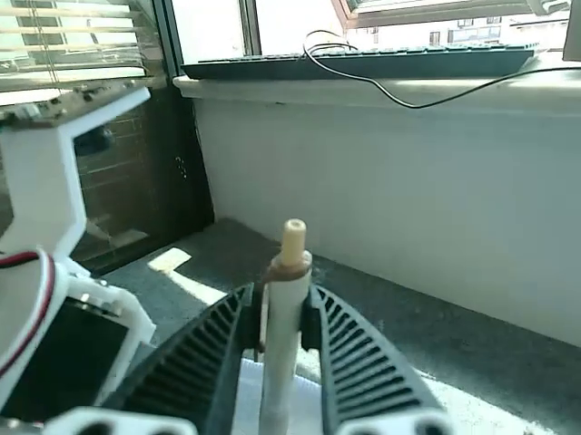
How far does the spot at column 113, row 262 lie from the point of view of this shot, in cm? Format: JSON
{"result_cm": 67.8}
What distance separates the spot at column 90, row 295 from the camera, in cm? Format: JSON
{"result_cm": 11.7}
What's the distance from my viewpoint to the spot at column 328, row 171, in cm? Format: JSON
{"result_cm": 55.1}
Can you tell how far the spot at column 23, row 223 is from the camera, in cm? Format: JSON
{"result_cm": 12.1}
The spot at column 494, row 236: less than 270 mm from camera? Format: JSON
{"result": false}
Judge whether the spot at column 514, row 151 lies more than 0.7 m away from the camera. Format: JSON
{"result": false}
